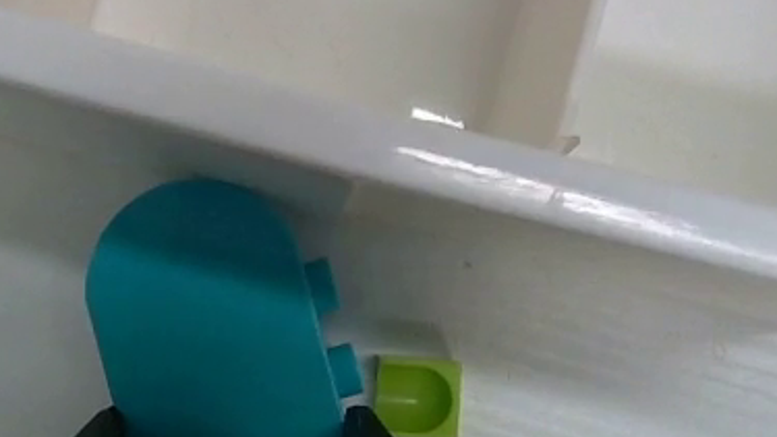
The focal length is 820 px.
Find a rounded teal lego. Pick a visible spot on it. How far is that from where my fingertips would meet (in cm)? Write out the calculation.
Where the fingertips would meet: pixel (240, 426), depth ≈ 14.9 cm
Rounded teal lego: pixel (218, 361), depth ≈ 13.8 cm
Forward = object depth − fingertip depth = 13.8 − 14.9 = -1.1 cm
Right of the fingertips ≈ -0.3 cm
Down from the fingertips ≈ -1.2 cm
Straight-line distance = √(forward² + right² + down²) = √((-1.1)² + (-0.3)² + (-1.2)²) = 1.7 cm
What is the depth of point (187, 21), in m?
0.170
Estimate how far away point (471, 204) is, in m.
0.078
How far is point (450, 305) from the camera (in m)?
0.168
